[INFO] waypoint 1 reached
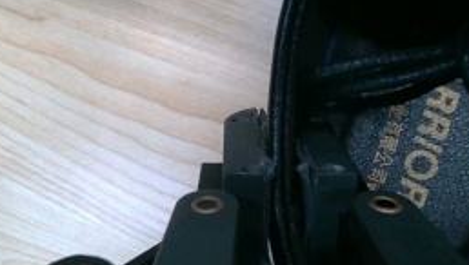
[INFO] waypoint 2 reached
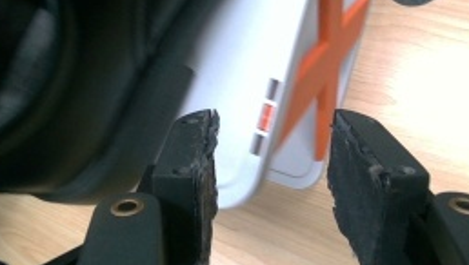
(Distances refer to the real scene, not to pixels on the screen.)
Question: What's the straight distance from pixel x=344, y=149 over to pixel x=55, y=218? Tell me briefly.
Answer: About 44.9 cm apart.

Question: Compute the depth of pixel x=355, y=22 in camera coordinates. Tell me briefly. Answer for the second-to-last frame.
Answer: The depth is 14.2 cm.

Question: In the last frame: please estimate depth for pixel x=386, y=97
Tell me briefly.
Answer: 32.6 cm.

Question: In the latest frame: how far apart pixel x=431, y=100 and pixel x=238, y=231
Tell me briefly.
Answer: It's about 20.2 cm.

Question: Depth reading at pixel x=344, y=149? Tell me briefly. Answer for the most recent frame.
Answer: Depth: 9.4 cm.

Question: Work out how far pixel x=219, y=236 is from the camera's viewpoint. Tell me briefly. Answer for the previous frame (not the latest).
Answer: Its depth is about 6.5 cm.

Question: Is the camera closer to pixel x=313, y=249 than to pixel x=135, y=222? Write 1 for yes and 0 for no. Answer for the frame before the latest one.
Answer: 1

